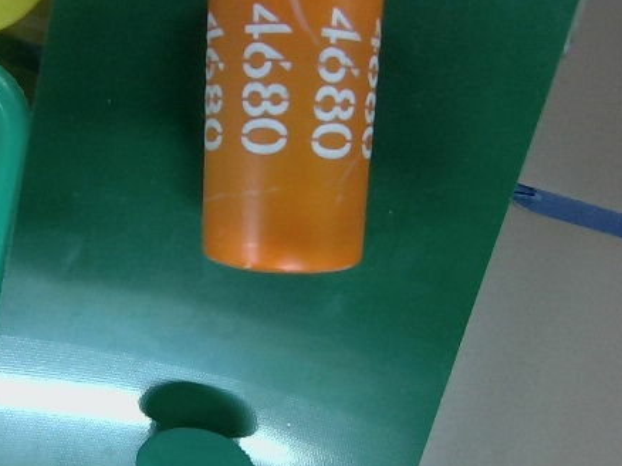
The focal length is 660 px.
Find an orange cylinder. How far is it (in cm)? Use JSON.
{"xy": [296, 4], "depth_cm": 14.9}
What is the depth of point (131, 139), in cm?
19.7
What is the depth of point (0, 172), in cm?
24.3
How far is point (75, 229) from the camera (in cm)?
20.3
